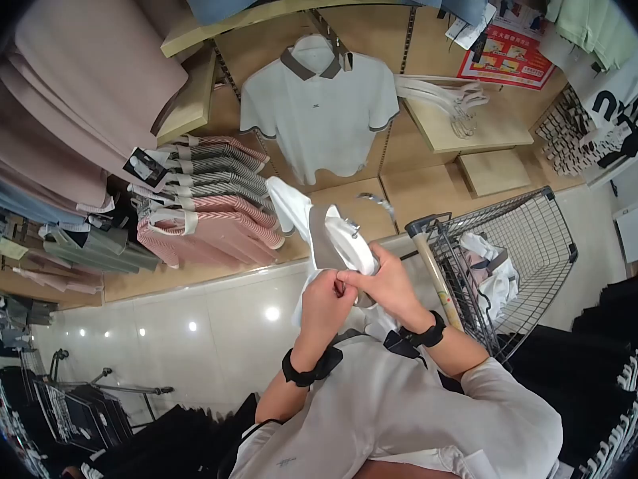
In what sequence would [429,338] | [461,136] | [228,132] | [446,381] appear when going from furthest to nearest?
[228,132] → [461,136] → [446,381] → [429,338]

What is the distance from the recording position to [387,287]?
325 millimetres

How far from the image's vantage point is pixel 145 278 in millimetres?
1361

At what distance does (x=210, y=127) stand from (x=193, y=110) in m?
0.437

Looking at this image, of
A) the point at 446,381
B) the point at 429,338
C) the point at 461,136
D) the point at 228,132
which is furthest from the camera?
the point at 228,132

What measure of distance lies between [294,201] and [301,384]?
0.999 ft

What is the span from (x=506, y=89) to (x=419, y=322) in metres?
1.219

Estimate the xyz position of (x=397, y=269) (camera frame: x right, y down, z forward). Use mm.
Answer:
(111, 43, 335)

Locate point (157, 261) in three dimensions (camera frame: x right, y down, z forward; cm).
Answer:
(-98.1, 13.2, 124.9)

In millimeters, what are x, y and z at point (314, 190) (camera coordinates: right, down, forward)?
(-24, -288, 1416)

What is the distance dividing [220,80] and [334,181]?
0.940 m

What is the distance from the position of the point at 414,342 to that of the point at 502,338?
57.1 cm

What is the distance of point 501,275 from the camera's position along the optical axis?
0.796m

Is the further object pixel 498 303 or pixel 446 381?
pixel 498 303

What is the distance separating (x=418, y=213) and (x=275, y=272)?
0.879 meters

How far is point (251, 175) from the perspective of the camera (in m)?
0.848

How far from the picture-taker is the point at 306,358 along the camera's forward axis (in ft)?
1.050

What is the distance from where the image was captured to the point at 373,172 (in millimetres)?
1394

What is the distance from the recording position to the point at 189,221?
0.646 metres

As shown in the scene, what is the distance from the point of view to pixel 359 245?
330mm

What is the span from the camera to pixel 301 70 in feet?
1.885

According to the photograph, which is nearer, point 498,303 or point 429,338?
point 429,338
